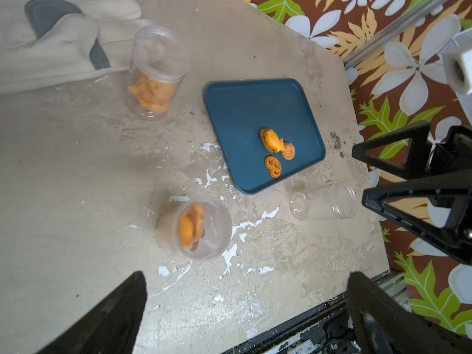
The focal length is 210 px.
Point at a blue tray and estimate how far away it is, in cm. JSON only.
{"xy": [247, 107], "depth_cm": 45.2}
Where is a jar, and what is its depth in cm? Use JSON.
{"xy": [160, 64], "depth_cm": 24.1}
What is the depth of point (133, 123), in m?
0.32
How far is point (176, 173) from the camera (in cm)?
33.7
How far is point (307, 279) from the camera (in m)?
0.44
